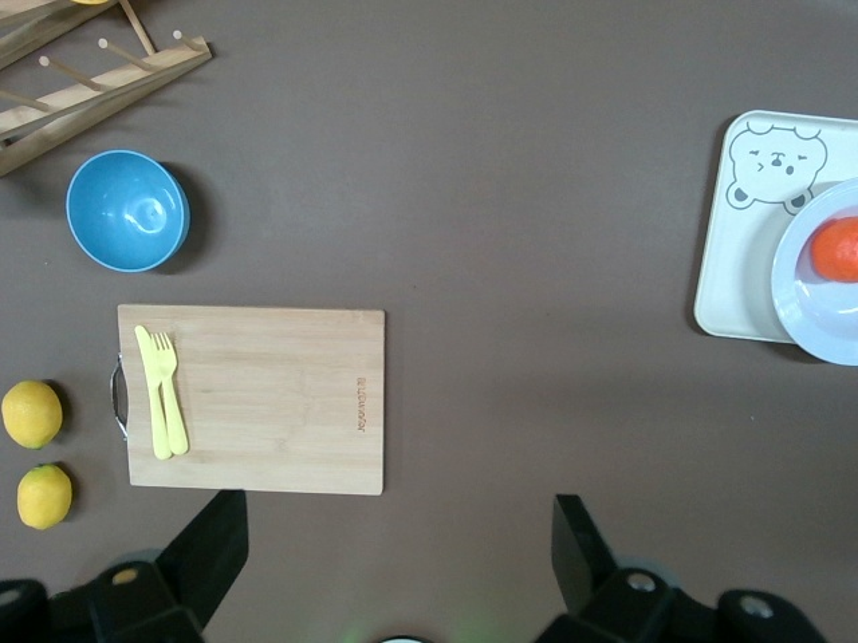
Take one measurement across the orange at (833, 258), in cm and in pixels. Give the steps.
Actual size ≈ 6.9 cm
Opposite edges: (833, 220), (833, 280)
Size in pixels = 280 − 220 = 60 px
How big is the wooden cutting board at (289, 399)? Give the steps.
Actual size ≈ 32.2 cm
Opposite edges: (128, 396), (383, 402)
Size in pixels = √((383 − 128)² + (402 − 396)²) = 255 px
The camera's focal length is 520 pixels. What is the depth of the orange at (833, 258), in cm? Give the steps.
Depth = focal length × actual size ÷ size in pixels = 520 × 6.9 ÷ 60 = 59.8 cm
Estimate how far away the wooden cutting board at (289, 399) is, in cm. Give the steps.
Depth = focal length × actual size ÷ size in pixels = 520 × 32.2 ÷ 255 = 65.7 cm
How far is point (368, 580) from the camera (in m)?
0.696
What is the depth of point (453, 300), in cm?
64.0
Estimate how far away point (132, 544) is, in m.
0.691
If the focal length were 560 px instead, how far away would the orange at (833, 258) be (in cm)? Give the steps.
Depth = focal length × actual size ÷ size in pixels = 560 × 6.9 ÷ 60 = 64.4 cm
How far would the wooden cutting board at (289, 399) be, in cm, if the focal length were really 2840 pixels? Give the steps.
Depth = focal length × actual size ÷ size in pixels = 2840 × 32.2 ÷ 255 = 358.6 cm
